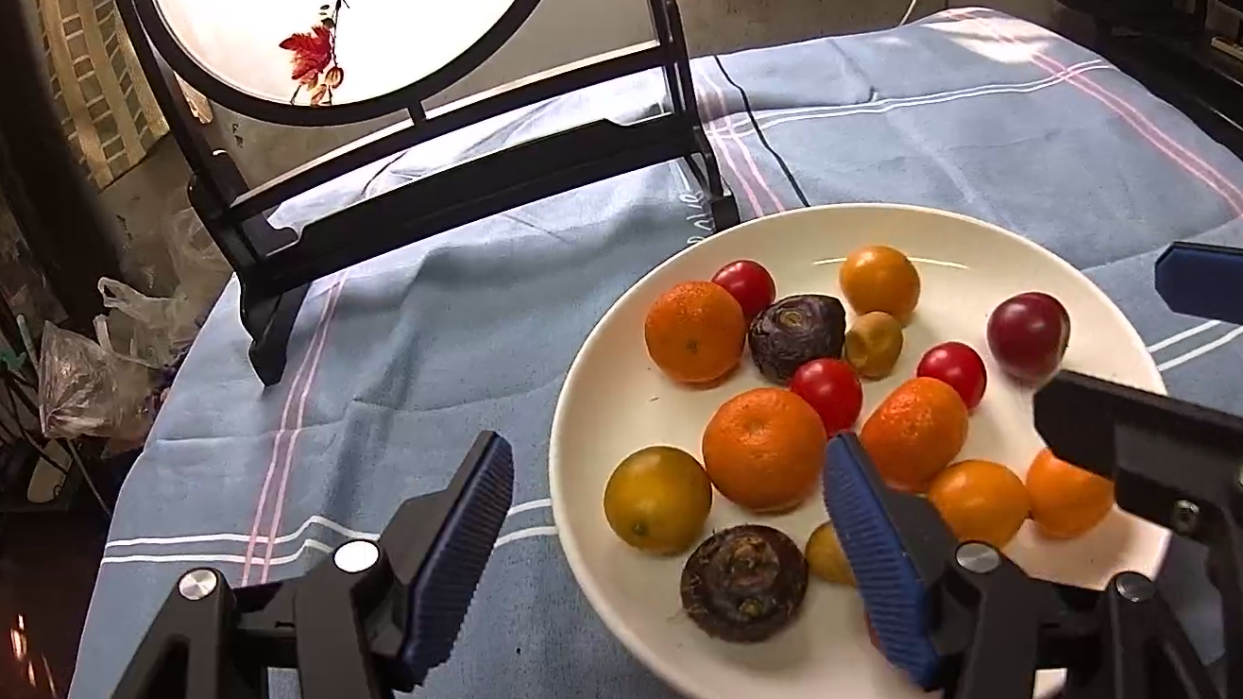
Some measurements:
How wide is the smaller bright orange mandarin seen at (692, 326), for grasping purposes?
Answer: 44 mm
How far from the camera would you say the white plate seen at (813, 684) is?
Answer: 152 mm
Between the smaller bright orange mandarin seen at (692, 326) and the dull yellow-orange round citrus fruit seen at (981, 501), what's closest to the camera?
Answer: The dull yellow-orange round citrus fruit
